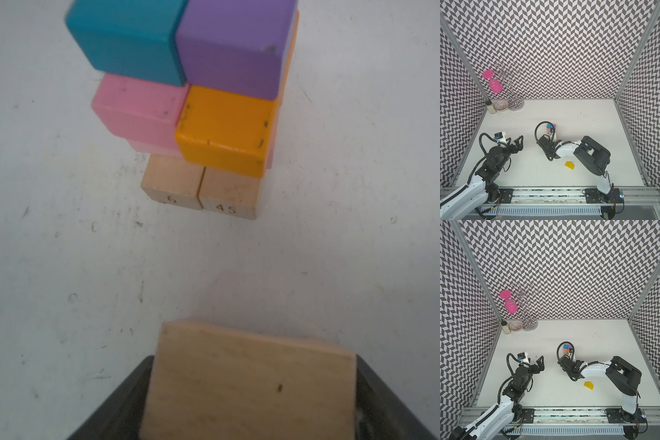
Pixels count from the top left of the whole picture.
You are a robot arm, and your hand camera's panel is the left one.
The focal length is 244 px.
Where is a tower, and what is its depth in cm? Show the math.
Position in the image: (212, 160)
Edges: (93, 109), (280, 109)
Size in the image = 280 − 93 = 187 px
Real size ≈ 6.2 cm
Depth = focal length × real size ÷ size in the image = 244 × 6.2 ÷ 187 = 8.1 cm
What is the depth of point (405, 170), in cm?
11.5
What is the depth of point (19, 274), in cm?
10.9
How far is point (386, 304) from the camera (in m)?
0.10
